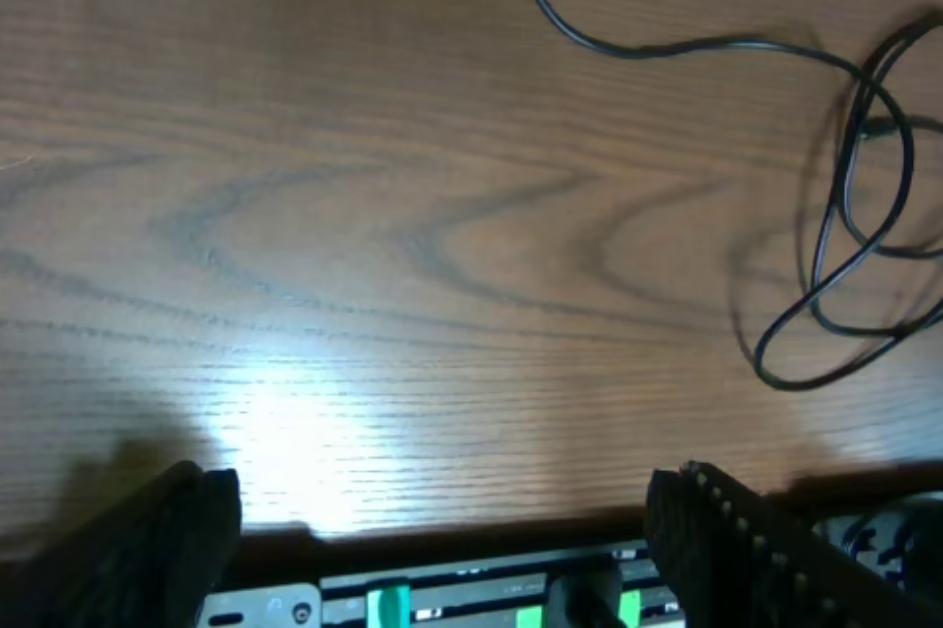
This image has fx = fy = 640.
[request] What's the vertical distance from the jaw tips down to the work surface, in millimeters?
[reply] 230 millimetres
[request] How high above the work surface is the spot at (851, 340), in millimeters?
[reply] 0 millimetres
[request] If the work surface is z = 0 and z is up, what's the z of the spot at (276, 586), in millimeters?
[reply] 27 millimetres
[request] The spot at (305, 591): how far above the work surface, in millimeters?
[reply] 28 millimetres
